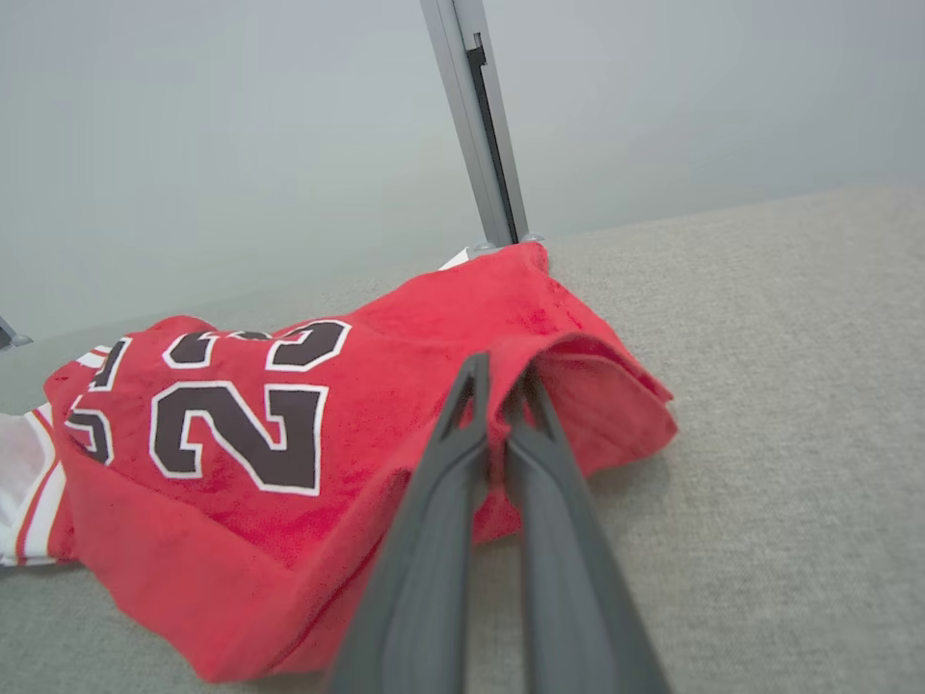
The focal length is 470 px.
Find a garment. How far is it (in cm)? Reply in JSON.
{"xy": [232, 440], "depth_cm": 18.5}
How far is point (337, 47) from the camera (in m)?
0.553
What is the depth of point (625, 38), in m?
0.520
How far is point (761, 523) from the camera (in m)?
0.151
